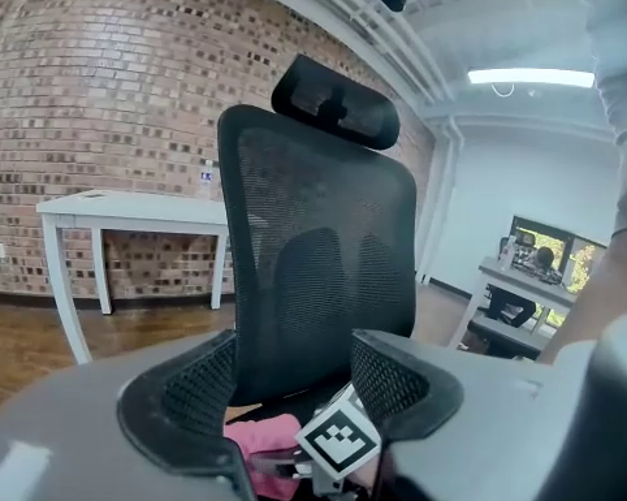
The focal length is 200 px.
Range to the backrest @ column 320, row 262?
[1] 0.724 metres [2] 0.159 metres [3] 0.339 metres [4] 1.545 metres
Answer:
3
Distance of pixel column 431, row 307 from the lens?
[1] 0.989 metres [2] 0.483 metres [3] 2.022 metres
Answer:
3
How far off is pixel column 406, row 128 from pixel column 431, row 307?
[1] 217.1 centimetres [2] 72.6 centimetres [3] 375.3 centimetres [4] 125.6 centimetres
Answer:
1
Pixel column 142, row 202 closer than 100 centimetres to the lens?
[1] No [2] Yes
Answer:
2
